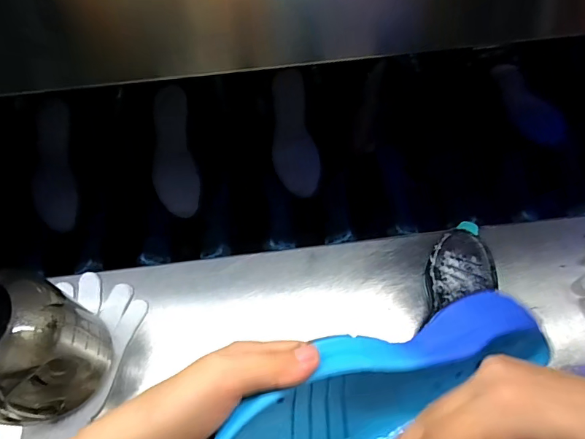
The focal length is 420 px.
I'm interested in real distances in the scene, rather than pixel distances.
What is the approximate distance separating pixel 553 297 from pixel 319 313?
305 millimetres

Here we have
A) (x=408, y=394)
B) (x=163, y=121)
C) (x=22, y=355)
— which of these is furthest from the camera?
(x=163, y=121)

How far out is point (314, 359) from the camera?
21.7 cm

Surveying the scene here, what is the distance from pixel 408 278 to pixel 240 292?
0.219 m

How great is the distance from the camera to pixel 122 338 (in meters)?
0.526

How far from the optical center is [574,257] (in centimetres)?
57.4

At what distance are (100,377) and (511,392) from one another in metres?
0.461

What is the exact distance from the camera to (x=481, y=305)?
0.285 metres

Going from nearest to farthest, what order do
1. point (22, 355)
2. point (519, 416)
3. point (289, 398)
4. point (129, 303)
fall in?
point (519, 416) < point (289, 398) < point (22, 355) < point (129, 303)

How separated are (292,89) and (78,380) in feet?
1.693

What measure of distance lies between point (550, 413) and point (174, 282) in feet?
1.531

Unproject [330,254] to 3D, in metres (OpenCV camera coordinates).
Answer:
(0.053, 0.049, 0.580)

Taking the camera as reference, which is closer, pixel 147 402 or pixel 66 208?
pixel 147 402

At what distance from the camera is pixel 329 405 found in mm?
249

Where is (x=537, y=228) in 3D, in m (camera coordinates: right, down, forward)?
(0.335, 0.012, 0.575)

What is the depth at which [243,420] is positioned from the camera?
0.206 m

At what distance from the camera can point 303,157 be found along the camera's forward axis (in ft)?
2.252

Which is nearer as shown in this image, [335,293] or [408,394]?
[408,394]

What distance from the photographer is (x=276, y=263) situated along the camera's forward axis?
568mm

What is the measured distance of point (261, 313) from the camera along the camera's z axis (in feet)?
1.770

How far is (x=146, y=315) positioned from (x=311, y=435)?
356 mm

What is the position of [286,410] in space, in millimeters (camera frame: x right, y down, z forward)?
(-3, 104, 230)

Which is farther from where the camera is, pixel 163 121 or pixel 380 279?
pixel 163 121
